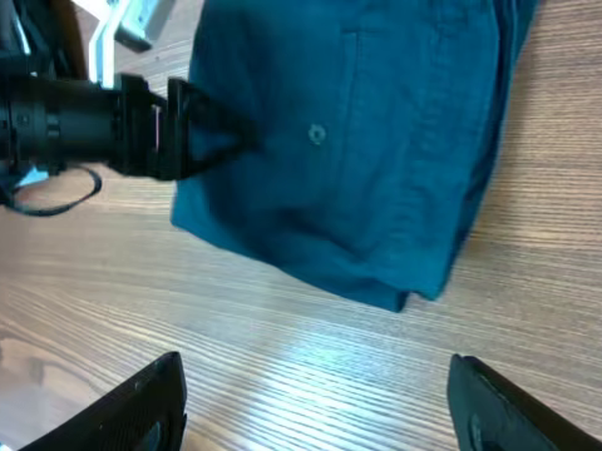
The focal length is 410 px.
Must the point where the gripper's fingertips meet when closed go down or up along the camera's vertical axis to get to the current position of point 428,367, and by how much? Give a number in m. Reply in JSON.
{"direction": "down", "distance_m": 0.074}

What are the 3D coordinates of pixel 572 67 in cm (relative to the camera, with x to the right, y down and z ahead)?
(16.7, -9.7, 23.7)

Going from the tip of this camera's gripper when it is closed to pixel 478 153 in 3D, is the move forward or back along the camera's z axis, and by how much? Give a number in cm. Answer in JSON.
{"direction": "forward", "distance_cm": 16.7}

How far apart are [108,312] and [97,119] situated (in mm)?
321

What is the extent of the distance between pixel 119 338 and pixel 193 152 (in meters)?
0.321

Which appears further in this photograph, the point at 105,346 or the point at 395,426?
the point at 105,346

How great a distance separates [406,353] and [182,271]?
9.60 inches

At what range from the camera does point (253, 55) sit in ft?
1.100

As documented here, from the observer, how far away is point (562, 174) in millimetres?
245

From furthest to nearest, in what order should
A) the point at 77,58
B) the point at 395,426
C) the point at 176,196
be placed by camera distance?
the point at 77,58 > the point at 176,196 > the point at 395,426

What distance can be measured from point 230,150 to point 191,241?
0.515 feet

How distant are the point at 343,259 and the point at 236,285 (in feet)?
0.405

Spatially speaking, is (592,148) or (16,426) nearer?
(592,148)

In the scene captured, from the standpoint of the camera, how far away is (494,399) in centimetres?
7.0

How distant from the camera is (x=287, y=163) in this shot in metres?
0.338

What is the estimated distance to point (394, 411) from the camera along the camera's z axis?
0.321 m

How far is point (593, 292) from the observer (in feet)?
0.794

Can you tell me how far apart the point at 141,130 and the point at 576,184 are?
27.5 centimetres

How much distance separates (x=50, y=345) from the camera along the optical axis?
1.918 feet

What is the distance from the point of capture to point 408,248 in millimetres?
294

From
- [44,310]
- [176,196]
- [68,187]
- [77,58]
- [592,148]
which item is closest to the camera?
[592,148]

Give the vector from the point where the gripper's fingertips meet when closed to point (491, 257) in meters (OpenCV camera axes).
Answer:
(0.125, -0.012, 0.178)

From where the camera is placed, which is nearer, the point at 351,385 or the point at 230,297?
the point at 351,385

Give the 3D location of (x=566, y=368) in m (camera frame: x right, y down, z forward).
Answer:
(0.173, 0.094, 0.254)

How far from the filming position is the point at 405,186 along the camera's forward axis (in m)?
0.290

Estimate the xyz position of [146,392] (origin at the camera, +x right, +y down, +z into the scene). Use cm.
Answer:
(-2.8, 3.0, 7.5)

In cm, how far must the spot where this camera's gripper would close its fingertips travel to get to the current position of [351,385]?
26.7
